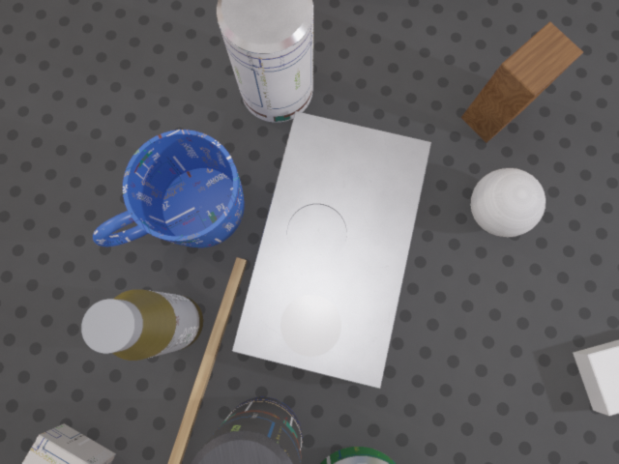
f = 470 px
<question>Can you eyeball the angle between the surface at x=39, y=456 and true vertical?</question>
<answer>90 degrees</answer>
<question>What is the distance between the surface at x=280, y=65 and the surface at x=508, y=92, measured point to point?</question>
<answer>17 cm</answer>
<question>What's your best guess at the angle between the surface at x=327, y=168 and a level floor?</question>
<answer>0 degrees</answer>
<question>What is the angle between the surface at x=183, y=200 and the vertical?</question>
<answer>90 degrees</answer>
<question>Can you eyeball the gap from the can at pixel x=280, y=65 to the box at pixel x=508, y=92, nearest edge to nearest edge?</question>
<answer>14 cm</answer>
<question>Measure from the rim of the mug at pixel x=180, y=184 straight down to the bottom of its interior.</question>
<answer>7 cm</answer>
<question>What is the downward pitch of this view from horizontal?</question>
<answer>80 degrees</answer>
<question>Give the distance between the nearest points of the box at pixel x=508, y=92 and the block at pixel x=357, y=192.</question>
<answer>5 cm</answer>
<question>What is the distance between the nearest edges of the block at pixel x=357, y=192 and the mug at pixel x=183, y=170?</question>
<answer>2 cm</answer>
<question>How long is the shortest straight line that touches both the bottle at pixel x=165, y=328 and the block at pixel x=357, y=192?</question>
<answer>3 cm</answer>
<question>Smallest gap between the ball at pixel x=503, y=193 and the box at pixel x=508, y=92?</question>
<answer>3 cm</answer>
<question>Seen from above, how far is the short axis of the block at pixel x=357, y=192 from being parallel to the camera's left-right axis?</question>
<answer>15 degrees</answer>
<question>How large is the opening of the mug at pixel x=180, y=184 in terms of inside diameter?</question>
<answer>8 cm</answer>
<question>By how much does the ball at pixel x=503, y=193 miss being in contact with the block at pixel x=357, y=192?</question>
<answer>4 cm</answer>
